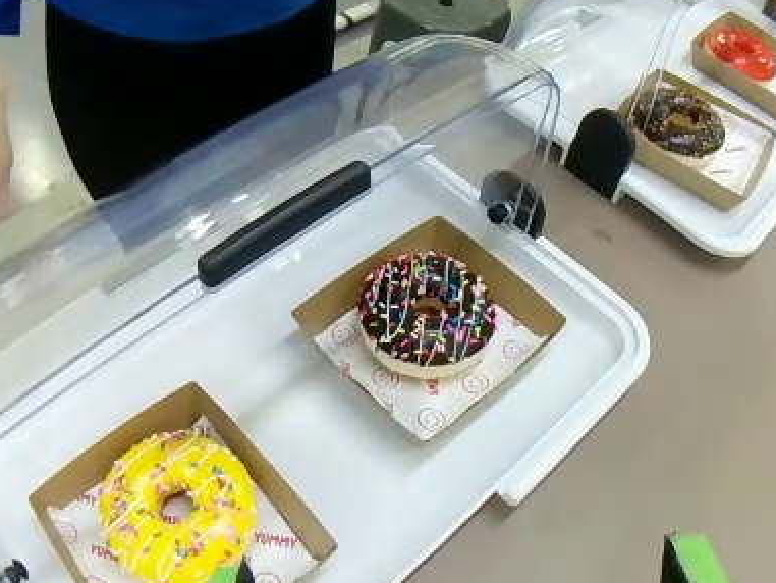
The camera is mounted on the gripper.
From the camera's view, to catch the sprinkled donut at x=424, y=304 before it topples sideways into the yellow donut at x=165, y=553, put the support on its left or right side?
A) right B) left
B

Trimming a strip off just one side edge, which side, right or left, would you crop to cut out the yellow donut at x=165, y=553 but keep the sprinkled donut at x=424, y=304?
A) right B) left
B

